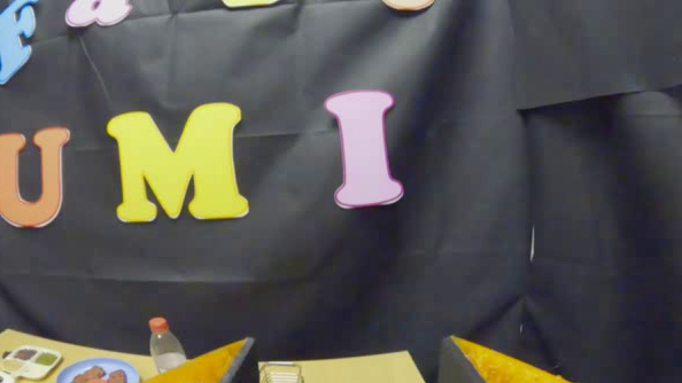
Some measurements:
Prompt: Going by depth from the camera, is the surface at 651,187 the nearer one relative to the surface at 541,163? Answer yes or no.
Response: Yes.

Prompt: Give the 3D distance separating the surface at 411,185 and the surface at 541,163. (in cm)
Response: 34

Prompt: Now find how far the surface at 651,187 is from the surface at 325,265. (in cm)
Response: 75

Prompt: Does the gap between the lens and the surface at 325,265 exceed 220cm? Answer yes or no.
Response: No.

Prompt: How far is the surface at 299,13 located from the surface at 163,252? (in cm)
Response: 78

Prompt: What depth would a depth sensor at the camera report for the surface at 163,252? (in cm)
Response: 85

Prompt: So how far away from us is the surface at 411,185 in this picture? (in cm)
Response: 89

